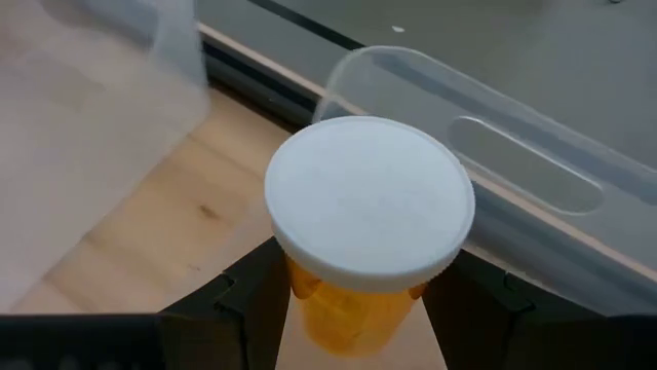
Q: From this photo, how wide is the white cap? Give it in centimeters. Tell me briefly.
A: To fit around the white cap, the fingers should spread 4.3 cm.
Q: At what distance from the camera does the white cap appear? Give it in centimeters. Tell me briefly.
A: The camera sees the white cap at a depth of 7.0 cm.
